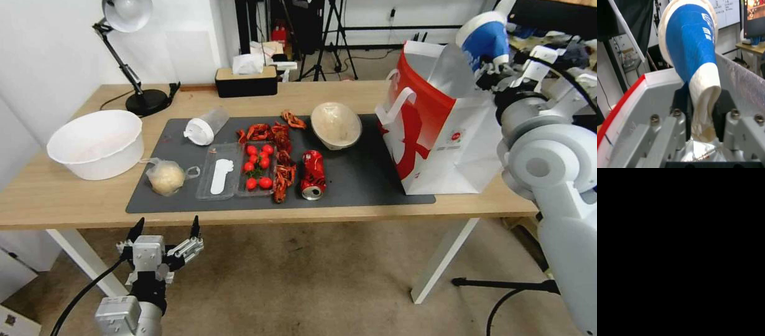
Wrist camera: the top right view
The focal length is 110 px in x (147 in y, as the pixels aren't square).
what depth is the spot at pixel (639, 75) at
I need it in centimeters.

About 179.1 cm.

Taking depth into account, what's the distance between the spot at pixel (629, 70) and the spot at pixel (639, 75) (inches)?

Best guess: 5.4 in.

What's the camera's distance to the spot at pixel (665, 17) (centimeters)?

I'd estimate 13.3 cm.

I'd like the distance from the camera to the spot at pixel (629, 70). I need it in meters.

About 1.698 m from the camera.

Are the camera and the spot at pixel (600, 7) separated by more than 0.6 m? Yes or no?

yes

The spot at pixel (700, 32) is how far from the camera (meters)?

Approximately 0.105 m.

